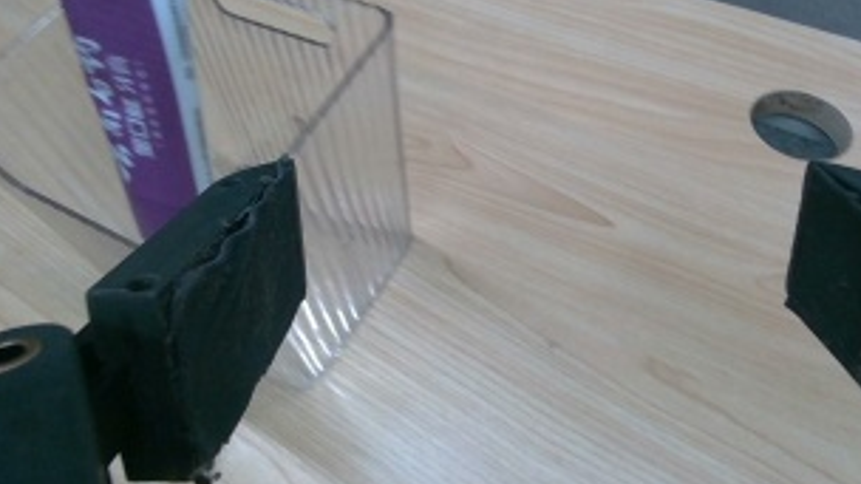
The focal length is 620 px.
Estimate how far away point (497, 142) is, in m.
0.310
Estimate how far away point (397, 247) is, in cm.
25.6
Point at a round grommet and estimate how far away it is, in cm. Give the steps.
Pixel: (800, 120)
Endpoints: (751, 125), (851, 125)
Size in the image = 851 - 751 = 100 px
Real size ≈ 5.0 cm
Distance = focal length · real size / size in the image = 620 · 5.0 / 100 = 31.0 cm
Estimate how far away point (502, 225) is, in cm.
27.8
